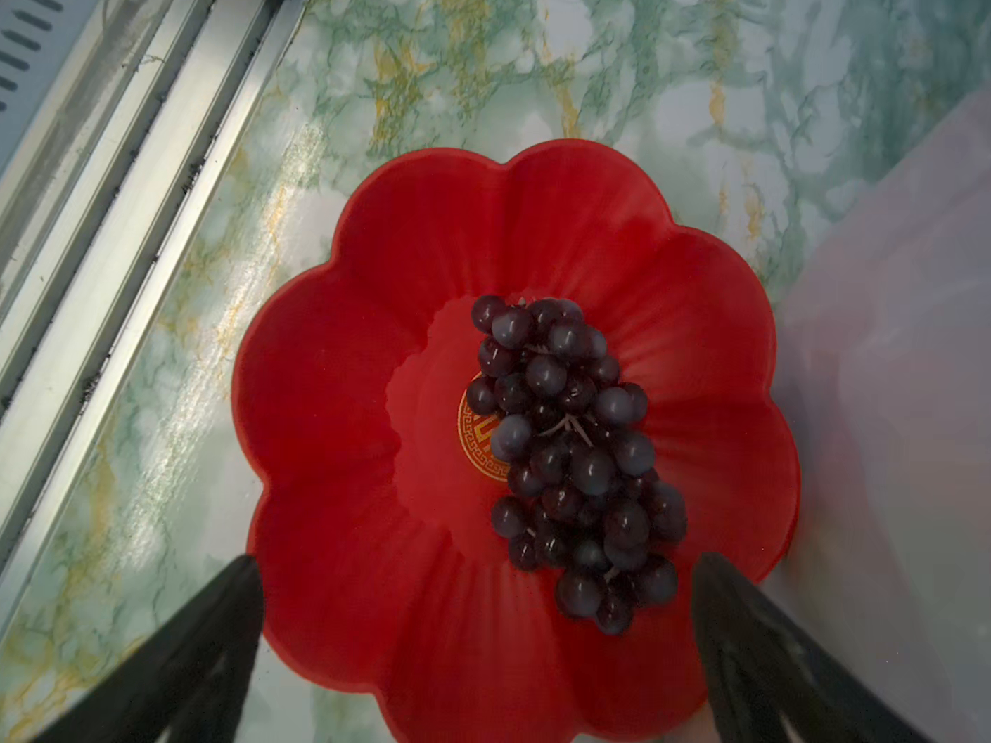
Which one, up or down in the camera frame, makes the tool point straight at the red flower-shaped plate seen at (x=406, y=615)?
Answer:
Down.
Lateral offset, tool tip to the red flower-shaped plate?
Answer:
2.6cm to the left.
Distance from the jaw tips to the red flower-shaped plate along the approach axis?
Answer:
6.5cm.
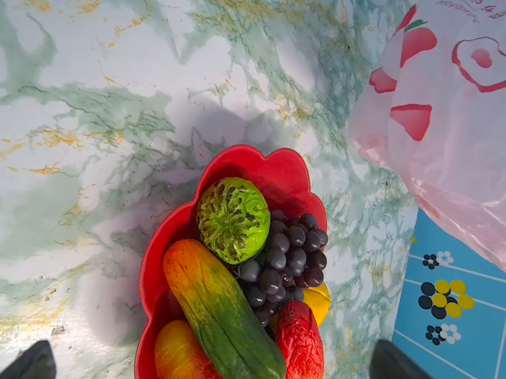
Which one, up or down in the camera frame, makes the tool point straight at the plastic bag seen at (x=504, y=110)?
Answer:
Up.
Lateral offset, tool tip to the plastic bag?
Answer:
21.2cm to the right.
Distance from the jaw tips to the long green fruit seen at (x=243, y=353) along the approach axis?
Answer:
9.6cm.
